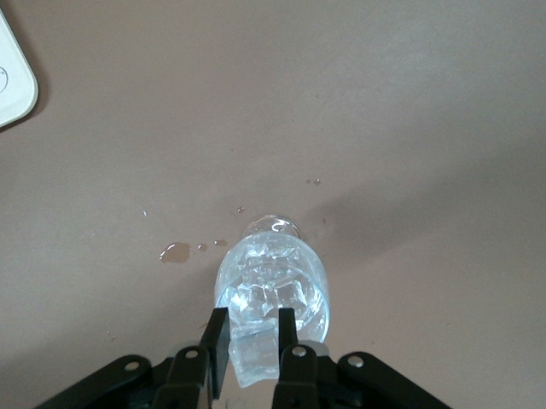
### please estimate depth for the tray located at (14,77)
About 35.2 centimeters

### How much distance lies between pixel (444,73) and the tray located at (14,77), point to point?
About 46.8 centimeters

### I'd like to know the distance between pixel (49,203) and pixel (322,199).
About 31.1 centimeters

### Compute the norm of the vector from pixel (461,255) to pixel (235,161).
About 27.9 centimeters

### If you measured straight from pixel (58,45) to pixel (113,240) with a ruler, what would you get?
About 22.2 centimeters

